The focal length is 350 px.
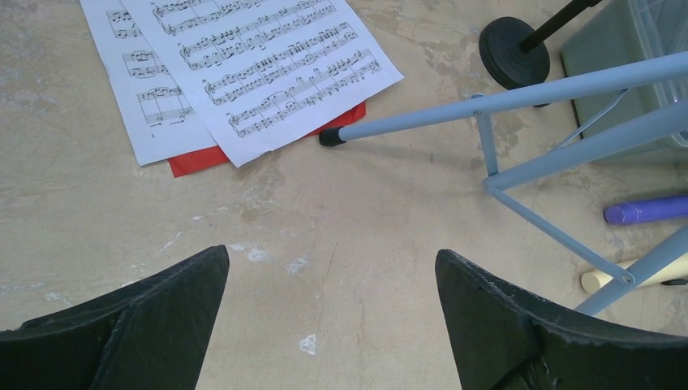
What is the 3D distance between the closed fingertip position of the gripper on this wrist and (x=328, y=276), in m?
0.186

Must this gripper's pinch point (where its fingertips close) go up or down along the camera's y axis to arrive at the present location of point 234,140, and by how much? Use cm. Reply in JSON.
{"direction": "up", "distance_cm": 7.5}

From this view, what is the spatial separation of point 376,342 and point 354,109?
23.6 cm

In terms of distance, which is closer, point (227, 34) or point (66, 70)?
point (66, 70)

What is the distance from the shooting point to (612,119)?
1.438ft

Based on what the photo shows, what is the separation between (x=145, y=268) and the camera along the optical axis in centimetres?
28.0

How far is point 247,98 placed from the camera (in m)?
0.336

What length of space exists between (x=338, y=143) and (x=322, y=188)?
4.7 cm

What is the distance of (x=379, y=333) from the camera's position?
331mm

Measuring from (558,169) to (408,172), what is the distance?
14.2 cm

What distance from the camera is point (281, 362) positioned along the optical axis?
297mm

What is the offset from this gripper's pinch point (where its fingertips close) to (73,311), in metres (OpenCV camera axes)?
(-0.056, 0.002, -0.068)

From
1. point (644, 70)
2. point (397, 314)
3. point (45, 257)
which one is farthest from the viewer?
point (397, 314)

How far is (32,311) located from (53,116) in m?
0.151

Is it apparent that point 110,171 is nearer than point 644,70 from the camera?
No

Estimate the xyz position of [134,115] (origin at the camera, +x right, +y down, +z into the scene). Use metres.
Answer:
(-0.184, -0.069, 0.299)

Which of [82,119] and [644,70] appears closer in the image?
[644,70]

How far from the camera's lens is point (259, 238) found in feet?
1.031

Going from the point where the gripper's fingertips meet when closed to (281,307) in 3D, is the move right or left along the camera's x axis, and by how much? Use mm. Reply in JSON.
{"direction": "left", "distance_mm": 52}

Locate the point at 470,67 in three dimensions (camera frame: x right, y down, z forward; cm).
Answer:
(15.9, -16.7, 45.1)

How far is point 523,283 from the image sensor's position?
1.315 feet

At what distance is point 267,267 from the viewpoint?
311 mm

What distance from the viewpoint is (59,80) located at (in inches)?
11.37

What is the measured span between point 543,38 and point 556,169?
0.748 feet

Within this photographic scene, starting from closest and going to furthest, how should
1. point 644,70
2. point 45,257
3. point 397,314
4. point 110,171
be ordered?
point 644,70 < point 45,257 < point 110,171 < point 397,314

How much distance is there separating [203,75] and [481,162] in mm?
319

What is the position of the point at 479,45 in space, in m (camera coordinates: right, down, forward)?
(0.175, -0.201, 0.462)
